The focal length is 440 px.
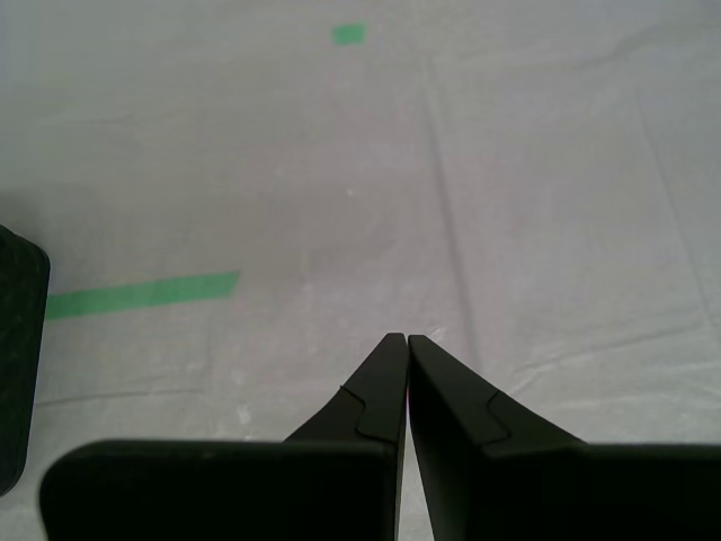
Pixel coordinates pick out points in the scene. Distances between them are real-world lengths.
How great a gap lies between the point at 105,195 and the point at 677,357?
44.0cm

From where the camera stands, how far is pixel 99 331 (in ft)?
1.017

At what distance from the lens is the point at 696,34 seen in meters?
0.368

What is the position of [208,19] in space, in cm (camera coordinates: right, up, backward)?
(-14.1, 22.4, -38.2)

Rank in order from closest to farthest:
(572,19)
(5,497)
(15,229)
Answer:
1. (5,497)
2. (15,229)
3. (572,19)

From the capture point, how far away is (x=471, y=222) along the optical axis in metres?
0.328

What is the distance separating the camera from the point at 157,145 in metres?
0.349

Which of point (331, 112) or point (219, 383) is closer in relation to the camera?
point (219, 383)

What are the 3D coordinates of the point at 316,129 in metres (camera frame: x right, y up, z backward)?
(-0.042, 0.116, -0.351)

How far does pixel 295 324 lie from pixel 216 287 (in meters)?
0.065

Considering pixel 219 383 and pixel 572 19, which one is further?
pixel 572 19

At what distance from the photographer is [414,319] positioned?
31.1 centimetres

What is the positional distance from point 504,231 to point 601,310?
8.9 centimetres

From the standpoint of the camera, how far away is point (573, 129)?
1.136 ft

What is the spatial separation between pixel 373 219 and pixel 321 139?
8.0cm

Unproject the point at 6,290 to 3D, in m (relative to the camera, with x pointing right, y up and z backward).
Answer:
(-0.236, -0.011, -0.280)

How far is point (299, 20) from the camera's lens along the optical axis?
380 mm

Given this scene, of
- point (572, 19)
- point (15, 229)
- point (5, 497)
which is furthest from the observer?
point (572, 19)

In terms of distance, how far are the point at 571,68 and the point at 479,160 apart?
120 millimetres

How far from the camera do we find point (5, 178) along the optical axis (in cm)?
34.3

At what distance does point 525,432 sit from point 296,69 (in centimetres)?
37.2

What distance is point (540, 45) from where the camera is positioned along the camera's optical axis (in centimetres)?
36.9
